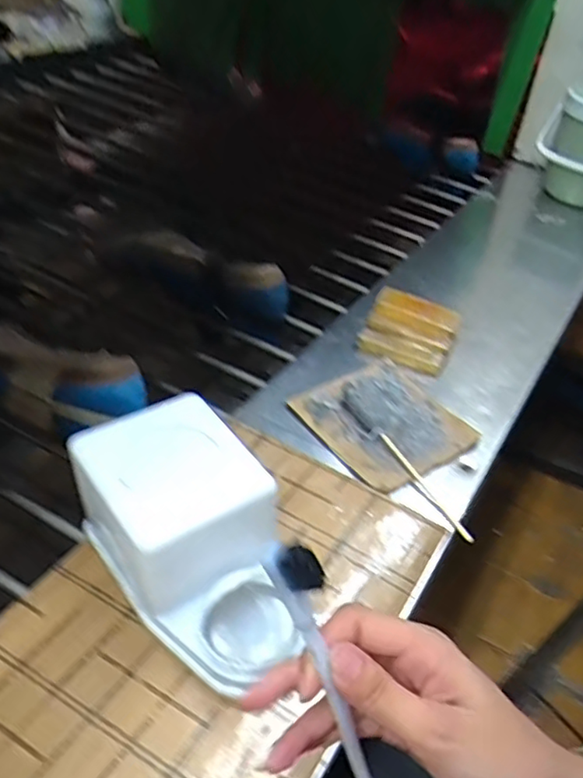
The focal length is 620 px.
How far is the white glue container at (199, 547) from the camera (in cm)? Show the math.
Opposite edges: (122, 417), (280, 663)
Physical span: about 19.8 cm
Apparent span = sqrt((280 - 122)^2 + (663 - 417)^2) = 292 px
Depth = focal length * physical span / apparent span = 620 * 19.8 / 292 = 42.0 cm
